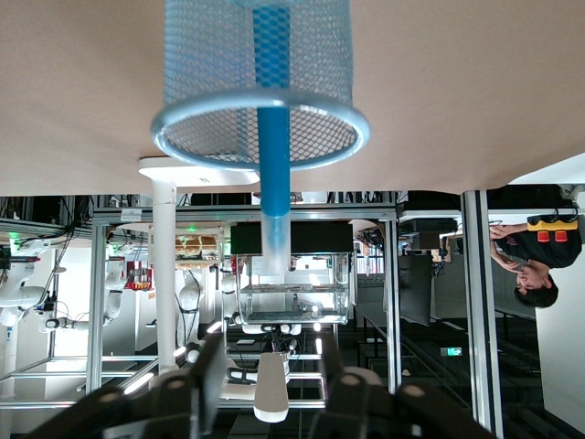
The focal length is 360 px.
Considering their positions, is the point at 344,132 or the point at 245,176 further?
the point at 245,176

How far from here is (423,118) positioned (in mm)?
367

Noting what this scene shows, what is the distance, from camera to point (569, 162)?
673mm

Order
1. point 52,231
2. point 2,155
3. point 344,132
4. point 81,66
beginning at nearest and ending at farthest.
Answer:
1. point 344,132
2. point 81,66
3. point 2,155
4. point 52,231

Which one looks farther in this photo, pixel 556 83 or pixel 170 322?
pixel 170 322

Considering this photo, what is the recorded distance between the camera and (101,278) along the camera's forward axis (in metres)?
1.349

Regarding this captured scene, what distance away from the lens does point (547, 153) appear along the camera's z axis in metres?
0.492

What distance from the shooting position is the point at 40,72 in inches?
10.55

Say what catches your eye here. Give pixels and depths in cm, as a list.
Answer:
- blue marker (273,155): 13.7 cm

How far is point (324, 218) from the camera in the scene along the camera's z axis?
1.354m

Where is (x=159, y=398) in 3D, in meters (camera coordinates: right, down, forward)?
(-0.041, 0.054, 0.108)

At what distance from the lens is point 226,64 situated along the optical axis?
0.112m

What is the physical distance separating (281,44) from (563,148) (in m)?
0.517

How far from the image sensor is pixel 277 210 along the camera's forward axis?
0.143 metres

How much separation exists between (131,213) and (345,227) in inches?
32.67

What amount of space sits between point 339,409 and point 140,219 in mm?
1393

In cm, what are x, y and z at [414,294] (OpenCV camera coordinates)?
(60.0, 36.6, 176.7)
